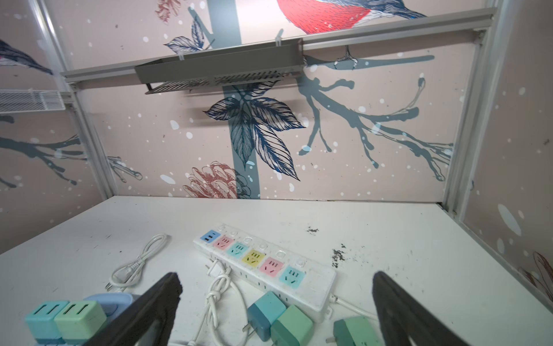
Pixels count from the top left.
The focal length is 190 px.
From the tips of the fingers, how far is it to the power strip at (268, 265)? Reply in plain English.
27.8 centimeters in a straight line.
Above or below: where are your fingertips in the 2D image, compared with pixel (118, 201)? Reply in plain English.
The fingertips appear below pixel (118, 201) in the 2D image.
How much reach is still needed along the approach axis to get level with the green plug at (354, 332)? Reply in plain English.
Around 7.0 centimeters forward.
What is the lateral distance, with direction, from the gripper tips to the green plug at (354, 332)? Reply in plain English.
10.2 centimeters right, roughly.
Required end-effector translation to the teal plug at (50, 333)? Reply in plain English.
Travel 28.9 centimeters left, 20.2 centimeters down and 7.6 centimeters forward.
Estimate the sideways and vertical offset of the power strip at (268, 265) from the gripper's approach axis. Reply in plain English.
Aligning the claw with the power strip at (268, 265) in the gripper frame takes 1.1 centimeters left and 21.4 centimeters down.
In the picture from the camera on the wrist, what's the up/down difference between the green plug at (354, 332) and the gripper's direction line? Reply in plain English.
Offset is 19.5 centimeters down.
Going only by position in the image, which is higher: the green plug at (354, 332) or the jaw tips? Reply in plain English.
In the image, the jaw tips appear higher than the green plug at (354, 332).
